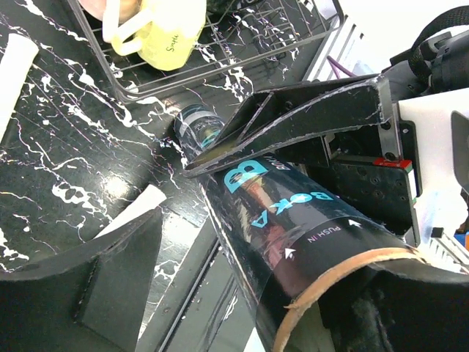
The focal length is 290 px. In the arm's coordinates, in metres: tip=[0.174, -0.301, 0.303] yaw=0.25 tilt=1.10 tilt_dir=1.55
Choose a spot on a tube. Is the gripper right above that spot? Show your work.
Tube: pixel (293, 213)
Going straight down, the gripper lands at: (231, 215)
Offset right in the image ≈ 0.004 m
Offset up in the image ≈ 0.000 m
Image right, in the arm's axes = (cos(yaw), sin(yaw)) = (cos(0.25), sin(0.25)) = (0.969, 0.247)
Image up, in the arm's axes = (-sin(yaw), cos(yaw)) = (-0.247, 0.969)
Move = offset right · image right + offset up · image up = 0.004 · (0.969, 0.247) + 0.000 · (-0.247, 0.969) = (0.004, 0.001) m
New position = tip + move = (0.174, -0.301) + (0.004, 0.001) = (0.178, -0.300) m
Distance to move = √(0.004² + 0.001²) = 0.004 m
Lined up (within 0.02 m)? 0.004 < 0.02, so yes
